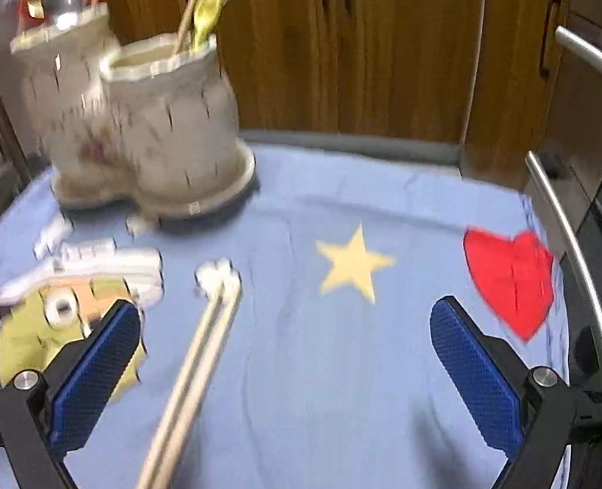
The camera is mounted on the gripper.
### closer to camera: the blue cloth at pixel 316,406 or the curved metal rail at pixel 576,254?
blue cloth

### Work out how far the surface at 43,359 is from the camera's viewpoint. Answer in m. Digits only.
0.17

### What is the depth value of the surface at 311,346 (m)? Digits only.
0.19

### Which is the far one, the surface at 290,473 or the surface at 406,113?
surface at 406,113

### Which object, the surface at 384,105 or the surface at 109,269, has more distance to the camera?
surface at 384,105

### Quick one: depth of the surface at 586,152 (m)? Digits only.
0.37

